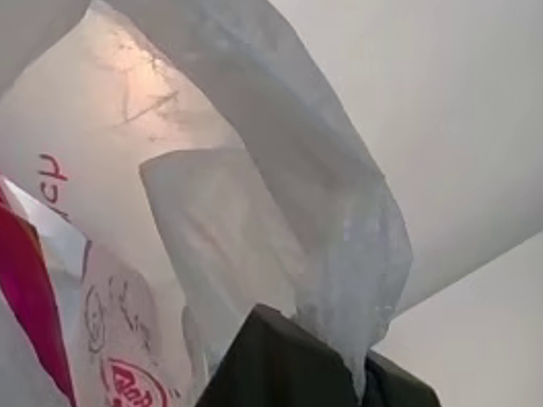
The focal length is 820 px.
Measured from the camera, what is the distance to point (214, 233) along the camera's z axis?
0.14 meters

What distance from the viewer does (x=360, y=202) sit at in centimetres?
10.5

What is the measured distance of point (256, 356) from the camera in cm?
8.1

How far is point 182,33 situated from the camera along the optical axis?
0.13m
